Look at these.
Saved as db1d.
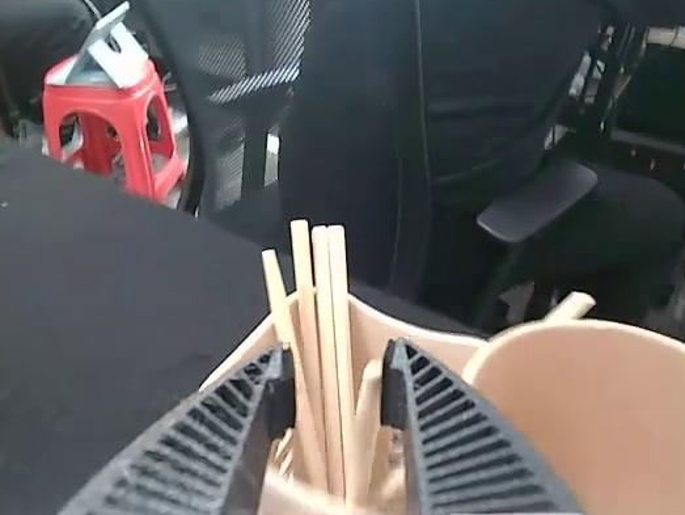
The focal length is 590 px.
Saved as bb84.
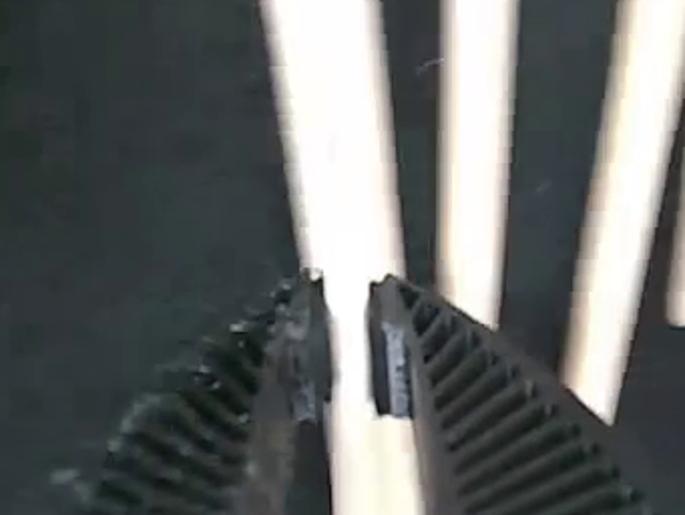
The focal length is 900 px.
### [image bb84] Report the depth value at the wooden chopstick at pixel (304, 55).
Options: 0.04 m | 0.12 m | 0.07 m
0.12 m

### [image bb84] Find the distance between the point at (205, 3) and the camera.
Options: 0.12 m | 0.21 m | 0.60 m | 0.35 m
0.12 m

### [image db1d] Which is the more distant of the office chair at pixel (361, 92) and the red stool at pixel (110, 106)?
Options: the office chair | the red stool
the red stool

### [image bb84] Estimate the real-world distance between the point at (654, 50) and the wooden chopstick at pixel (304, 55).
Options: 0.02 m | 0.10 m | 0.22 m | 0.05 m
0.05 m

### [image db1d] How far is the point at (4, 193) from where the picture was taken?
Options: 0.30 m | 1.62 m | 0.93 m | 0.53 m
0.53 m

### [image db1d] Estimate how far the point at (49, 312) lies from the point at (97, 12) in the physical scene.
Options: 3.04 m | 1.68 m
1.68 m

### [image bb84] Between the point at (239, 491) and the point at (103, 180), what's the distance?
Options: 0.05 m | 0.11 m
0.05 m

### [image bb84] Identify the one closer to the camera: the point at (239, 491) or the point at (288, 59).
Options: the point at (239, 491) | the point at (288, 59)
the point at (239, 491)

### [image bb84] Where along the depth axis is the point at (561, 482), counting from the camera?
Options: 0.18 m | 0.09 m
0.09 m

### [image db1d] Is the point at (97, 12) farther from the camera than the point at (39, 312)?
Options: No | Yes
Yes

